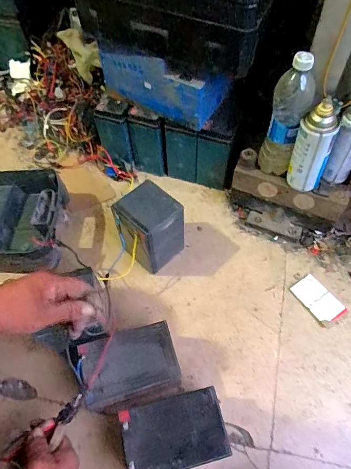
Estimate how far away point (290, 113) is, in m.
0.59
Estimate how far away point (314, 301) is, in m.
0.71
